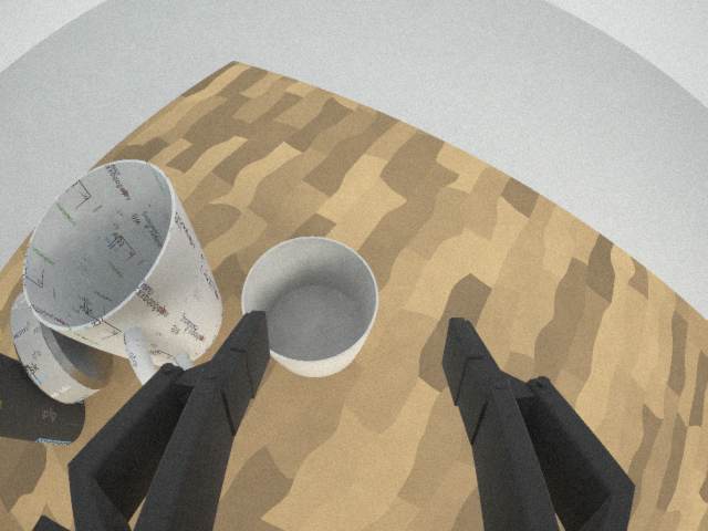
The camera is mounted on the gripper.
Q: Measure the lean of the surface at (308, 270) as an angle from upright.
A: 3 degrees.
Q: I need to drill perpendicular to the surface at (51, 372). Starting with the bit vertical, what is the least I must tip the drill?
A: 52 degrees.
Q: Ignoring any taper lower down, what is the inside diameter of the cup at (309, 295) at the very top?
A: 70 mm.
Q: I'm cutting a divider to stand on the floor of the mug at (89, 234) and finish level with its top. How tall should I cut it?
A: 104 mm.
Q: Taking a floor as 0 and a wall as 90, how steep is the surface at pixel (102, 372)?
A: 90 degrees.
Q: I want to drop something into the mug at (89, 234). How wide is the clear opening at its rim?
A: 95 mm.
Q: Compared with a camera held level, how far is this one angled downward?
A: 62 degrees.
